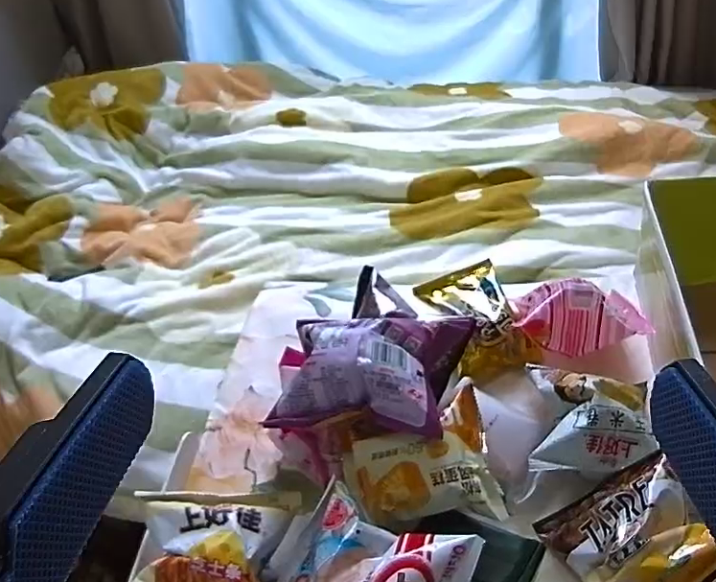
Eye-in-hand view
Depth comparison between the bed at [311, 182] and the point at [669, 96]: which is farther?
point at [669, 96]
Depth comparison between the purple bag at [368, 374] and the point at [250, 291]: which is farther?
point at [250, 291]
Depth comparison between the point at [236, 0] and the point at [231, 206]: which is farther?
point at [236, 0]
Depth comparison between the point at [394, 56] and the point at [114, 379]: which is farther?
point at [394, 56]
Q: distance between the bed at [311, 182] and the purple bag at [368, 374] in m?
0.776
